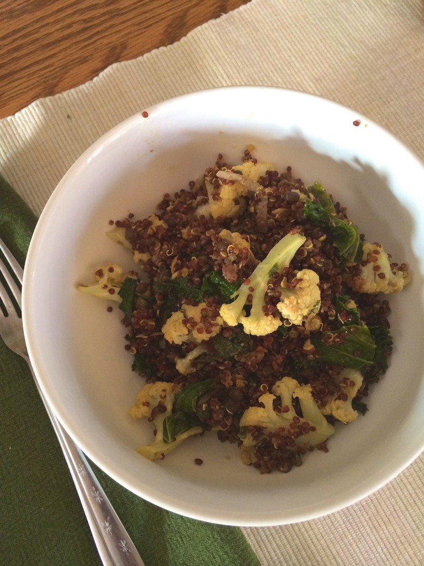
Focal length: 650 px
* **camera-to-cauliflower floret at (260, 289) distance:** 25.4 centimeters.
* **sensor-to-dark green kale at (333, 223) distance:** 26.4 centimeters.
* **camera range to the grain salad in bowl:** 25.2 centimeters.
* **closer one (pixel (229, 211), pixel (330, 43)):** Pixel (229, 211).
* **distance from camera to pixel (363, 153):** 26.8 centimeters.
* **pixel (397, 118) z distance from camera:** 30.7 centimeters.
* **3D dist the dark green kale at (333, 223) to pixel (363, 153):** 3.2 centimeters.
